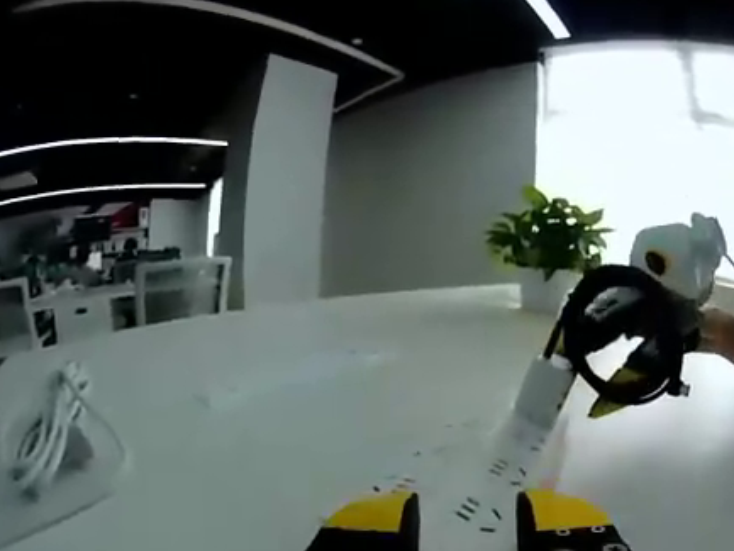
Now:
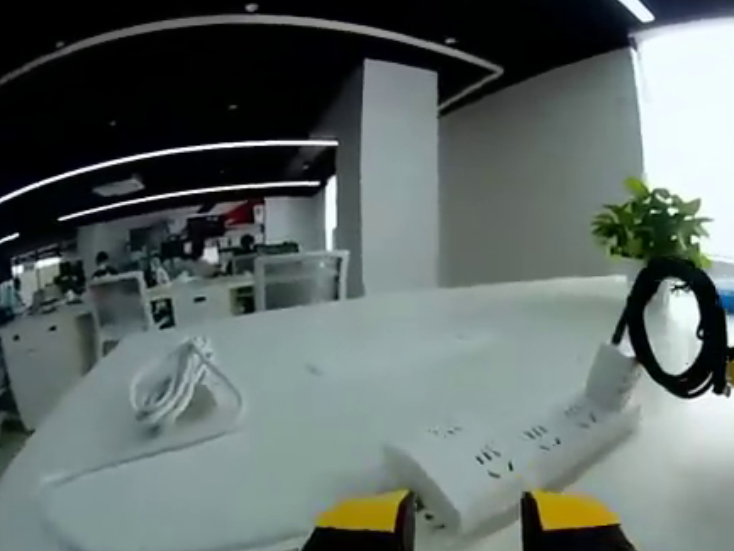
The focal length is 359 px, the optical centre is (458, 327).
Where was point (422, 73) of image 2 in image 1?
[323, 74]
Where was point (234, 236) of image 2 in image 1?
[119, 240]
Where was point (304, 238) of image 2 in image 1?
[185, 243]
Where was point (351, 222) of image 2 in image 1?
[234, 228]
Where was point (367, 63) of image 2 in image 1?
[270, 59]
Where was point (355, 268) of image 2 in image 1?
[236, 277]
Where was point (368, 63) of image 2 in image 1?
[272, 59]
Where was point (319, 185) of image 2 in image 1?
[205, 188]
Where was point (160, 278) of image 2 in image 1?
[44, 286]
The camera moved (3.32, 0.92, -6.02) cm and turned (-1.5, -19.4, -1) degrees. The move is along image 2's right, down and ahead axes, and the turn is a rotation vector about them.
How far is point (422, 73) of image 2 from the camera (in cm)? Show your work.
Same point in image 1: (323, 74)
Lens distortion: too large to triangulate
Estimated depth ≈ 263.3 cm
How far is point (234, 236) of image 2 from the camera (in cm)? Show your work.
Same point in image 1: (119, 240)
Lens distortion: too large to triangulate
Estimated depth ≈ 439.1 cm
